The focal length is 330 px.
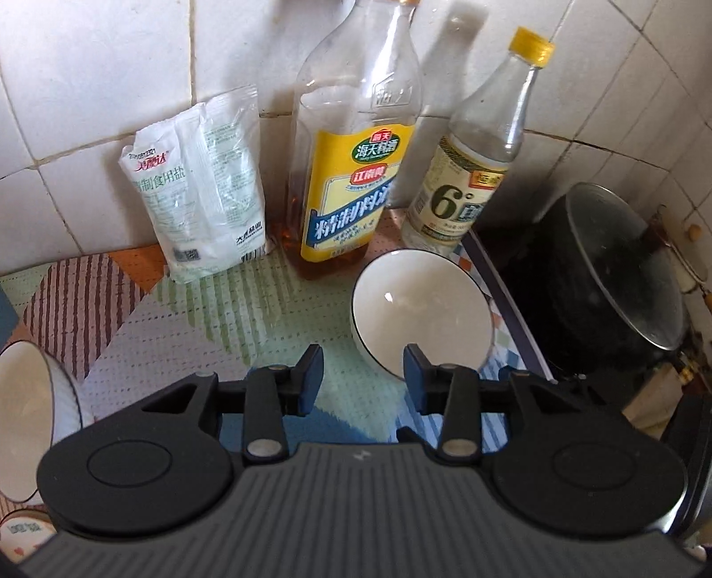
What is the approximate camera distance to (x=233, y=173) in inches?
8.86

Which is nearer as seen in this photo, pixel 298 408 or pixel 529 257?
pixel 298 408

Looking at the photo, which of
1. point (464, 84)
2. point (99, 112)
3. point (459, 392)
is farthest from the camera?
point (464, 84)

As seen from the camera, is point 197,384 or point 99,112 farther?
point 99,112

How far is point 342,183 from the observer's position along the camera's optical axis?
8.39 inches

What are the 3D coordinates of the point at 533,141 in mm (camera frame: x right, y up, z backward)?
(216, 165, -347)

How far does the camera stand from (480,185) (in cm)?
26.0

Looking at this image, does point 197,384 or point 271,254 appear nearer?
point 197,384

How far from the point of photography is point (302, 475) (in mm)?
51

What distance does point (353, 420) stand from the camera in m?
0.247

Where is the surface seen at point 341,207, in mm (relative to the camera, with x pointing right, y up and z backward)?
(-13, 48, -234)

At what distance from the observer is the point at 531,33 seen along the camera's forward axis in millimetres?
165

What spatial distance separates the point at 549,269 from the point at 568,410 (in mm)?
319

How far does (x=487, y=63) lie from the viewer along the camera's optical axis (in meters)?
0.236

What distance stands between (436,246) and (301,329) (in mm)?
157

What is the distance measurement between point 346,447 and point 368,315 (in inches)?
7.70

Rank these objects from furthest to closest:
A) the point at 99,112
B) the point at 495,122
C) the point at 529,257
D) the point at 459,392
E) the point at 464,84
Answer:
the point at 529,257 → the point at 464,84 → the point at 495,122 → the point at 99,112 → the point at 459,392

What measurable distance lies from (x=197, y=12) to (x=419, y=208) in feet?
0.837

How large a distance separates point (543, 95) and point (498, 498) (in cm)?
37.8

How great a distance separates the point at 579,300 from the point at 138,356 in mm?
427

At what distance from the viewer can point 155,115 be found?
0.188 metres

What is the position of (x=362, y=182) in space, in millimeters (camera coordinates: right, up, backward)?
(3, 63, -223)

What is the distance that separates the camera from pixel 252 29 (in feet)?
0.535
